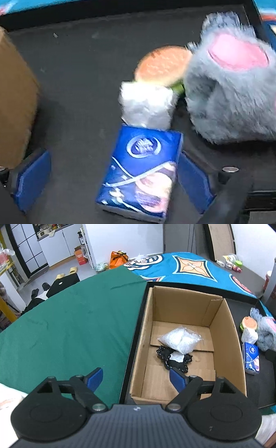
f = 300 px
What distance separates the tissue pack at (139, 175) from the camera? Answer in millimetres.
It's roughly 217 mm from the lens.
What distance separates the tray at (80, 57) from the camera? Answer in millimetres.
It's roughly 329 mm from the lens.
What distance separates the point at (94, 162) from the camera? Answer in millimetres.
It's roughly 251 mm from the lens.
